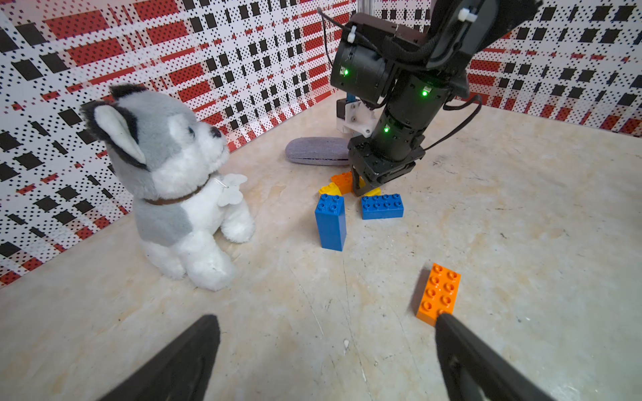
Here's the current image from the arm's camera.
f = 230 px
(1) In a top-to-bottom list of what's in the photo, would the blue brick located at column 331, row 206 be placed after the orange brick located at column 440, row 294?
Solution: No
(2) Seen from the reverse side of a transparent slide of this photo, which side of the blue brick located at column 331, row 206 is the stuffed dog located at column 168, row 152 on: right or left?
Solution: Right
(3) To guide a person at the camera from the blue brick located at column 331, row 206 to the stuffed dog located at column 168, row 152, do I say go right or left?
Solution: Left
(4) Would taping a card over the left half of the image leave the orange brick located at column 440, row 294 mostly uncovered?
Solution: Yes
